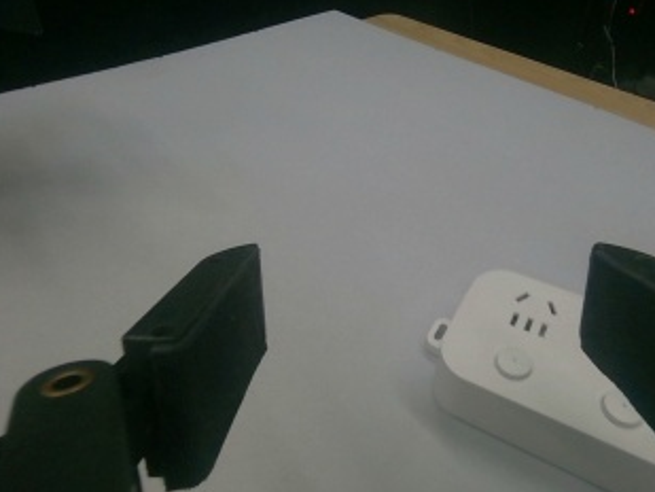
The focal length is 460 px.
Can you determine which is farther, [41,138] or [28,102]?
[28,102]

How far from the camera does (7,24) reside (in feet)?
0.929

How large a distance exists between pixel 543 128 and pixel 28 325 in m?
0.388

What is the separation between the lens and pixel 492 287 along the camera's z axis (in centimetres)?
21.0

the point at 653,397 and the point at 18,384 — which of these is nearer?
the point at 653,397

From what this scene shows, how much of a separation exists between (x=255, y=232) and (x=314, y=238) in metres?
0.039

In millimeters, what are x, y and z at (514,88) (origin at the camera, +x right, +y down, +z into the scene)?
(186, -157, 439)

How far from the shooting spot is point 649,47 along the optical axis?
1685 mm

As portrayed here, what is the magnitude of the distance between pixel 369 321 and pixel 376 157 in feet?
0.523

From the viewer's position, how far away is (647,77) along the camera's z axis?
1730 mm

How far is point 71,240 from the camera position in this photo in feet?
1.010

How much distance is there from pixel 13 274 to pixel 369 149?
249mm

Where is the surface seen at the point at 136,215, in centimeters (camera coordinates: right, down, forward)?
(-12.7, -2.1, 32.4)

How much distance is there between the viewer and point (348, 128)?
39.6 centimetres

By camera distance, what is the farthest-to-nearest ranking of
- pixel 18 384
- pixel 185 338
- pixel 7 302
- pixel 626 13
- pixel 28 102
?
pixel 626 13 > pixel 28 102 > pixel 7 302 > pixel 18 384 > pixel 185 338

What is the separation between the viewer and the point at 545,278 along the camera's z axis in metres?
0.251

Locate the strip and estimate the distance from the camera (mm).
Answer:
(552, 389), 170 mm

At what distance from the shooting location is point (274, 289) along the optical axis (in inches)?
10.35
